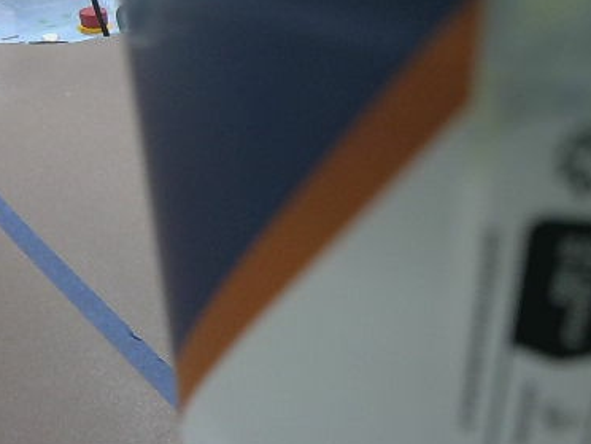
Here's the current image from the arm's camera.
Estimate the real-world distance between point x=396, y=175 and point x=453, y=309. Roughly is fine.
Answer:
2 cm.
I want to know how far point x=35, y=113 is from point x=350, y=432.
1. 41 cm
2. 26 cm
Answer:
1.
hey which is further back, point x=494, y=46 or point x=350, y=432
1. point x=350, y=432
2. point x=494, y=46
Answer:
1.
